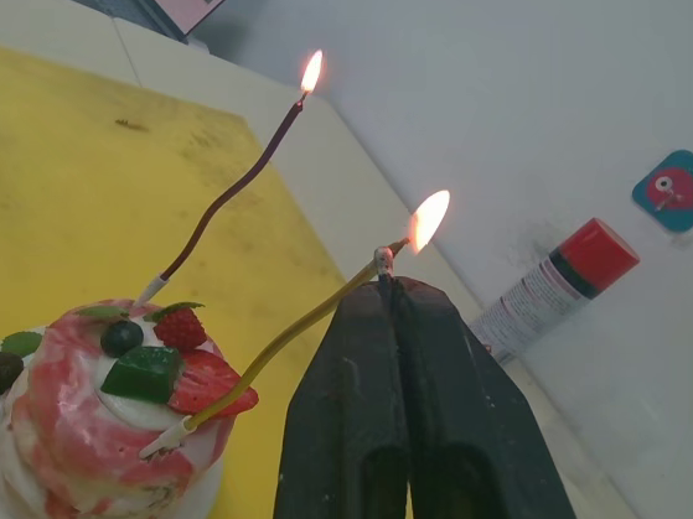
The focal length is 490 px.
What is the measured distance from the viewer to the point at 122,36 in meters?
0.563

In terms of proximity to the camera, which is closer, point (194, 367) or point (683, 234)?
point (194, 367)

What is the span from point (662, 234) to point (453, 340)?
22.01 inches

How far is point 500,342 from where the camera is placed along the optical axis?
51.6cm

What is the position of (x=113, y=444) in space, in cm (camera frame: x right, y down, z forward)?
(-7.9, 6.3, 16.5)

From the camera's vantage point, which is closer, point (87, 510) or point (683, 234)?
point (87, 510)

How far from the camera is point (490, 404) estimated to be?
0.212 feet

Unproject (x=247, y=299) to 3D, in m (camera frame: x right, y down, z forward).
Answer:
(-0.073, 0.029, 0.357)

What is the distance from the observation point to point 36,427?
6.63 inches

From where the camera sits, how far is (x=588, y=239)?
1.558 ft

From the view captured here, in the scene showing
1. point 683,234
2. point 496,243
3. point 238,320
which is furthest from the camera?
point 496,243

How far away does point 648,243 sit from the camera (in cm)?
53.0

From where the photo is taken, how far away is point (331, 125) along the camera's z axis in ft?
2.583

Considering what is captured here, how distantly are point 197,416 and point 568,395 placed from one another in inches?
20.67

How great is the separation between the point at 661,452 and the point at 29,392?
0.579m

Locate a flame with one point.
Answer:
(428, 221)

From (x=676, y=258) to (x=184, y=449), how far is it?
53.6 centimetres

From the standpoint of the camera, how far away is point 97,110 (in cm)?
40.9
